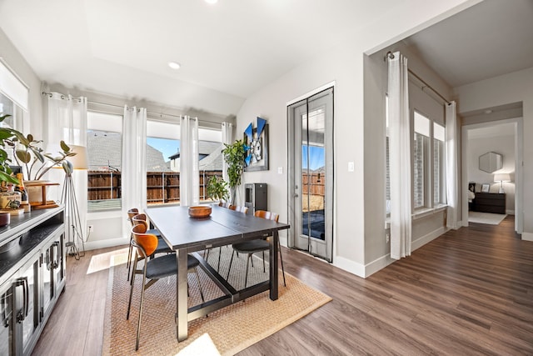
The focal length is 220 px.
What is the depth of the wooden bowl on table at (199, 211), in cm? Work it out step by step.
Opposite edges: (188, 212), (211, 212)
Real span ≈ 26.8 cm
Span in pixels = 211 - 188 = 23 px
Distance = focal length · real span / span in pixels = 220 · 26.8 / 23 = 256.3 cm
